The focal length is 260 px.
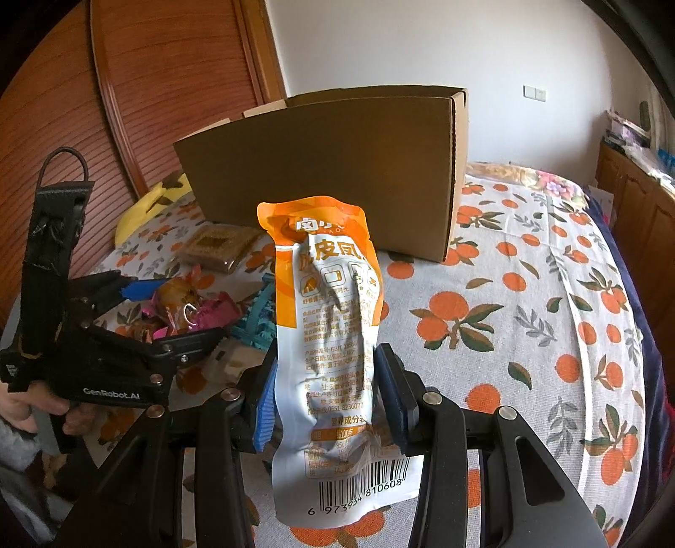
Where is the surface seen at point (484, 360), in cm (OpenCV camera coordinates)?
(8.9, 4.7, 12.6)

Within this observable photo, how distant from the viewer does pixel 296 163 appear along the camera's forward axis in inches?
7.41

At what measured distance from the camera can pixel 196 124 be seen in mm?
762

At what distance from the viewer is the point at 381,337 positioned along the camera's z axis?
153 millimetres

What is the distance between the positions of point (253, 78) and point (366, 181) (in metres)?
1.19

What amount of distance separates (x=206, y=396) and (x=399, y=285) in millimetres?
152

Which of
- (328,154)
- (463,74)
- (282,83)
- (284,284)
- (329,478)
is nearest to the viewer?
(329,478)

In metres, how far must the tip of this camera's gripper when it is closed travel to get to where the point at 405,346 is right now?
0.05

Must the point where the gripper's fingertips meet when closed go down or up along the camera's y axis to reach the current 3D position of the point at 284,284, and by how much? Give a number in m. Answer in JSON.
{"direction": "up", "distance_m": 0.034}

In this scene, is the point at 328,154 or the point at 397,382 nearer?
the point at 397,382

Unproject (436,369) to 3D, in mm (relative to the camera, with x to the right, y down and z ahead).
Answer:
(59, 50, 131)

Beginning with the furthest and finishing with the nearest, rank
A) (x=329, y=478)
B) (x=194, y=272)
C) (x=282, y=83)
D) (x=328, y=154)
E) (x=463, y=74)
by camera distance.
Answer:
(x=282, y=83)
(x=463, y=74)
(x=194, y=272)
(x=328, y=154)
(x=329, y=478)

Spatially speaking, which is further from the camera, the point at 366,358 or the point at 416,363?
the point at 416,363

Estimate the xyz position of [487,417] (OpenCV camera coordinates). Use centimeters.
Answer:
(5.1, 4.5, 6.5)

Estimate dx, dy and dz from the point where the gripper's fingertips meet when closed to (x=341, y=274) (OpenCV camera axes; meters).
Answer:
(0.003, -0.038, -0.018)

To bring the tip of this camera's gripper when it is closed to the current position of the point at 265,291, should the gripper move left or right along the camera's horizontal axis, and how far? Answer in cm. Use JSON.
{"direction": "left", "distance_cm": 4.6}

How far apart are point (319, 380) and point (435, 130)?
0.468 feet

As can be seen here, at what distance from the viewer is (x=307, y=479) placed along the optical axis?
7.3cm

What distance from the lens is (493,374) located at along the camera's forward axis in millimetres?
118

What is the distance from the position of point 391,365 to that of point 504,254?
0.537ft

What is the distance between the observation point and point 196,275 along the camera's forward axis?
0.767ft

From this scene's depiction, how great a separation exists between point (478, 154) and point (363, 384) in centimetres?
204.7

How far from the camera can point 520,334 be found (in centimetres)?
13.1

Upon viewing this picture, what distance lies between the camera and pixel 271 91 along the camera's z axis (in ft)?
5.29

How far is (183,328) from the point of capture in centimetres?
15.6

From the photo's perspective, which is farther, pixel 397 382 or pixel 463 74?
pixel 463 74

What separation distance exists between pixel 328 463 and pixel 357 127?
7.02 inches
